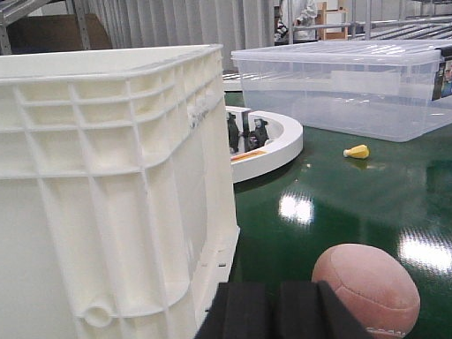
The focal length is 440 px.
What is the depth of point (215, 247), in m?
0.481
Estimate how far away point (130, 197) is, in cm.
23.7
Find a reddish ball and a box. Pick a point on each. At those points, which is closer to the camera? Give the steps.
Reddish ball: at (371, 290), depth ≈ 30.6 cm
Box: at (105, 222), depth ≈ 23.5 cm
Depths: 23.5 < 30.6
Answer: box
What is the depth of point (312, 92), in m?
1.044
